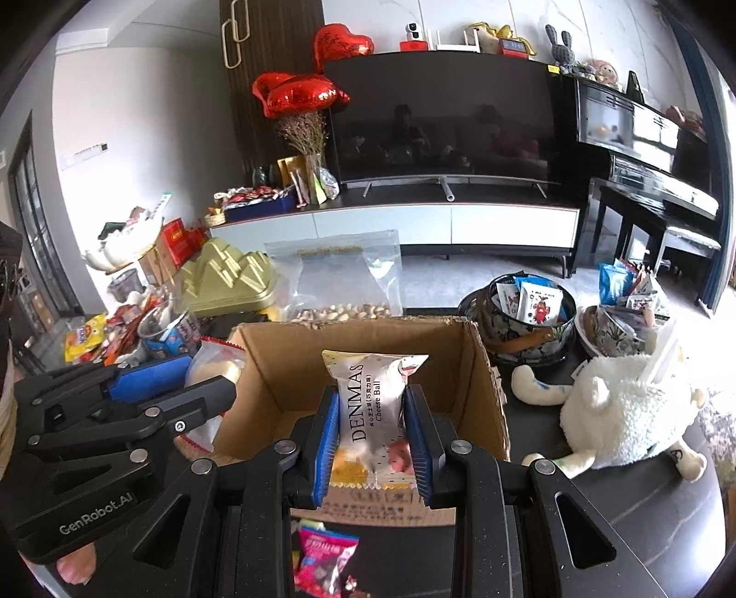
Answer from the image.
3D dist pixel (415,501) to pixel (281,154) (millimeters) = 1734
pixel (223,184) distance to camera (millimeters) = 2684
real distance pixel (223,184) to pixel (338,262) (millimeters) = 3180
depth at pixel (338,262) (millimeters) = 399
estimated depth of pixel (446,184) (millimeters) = 1307
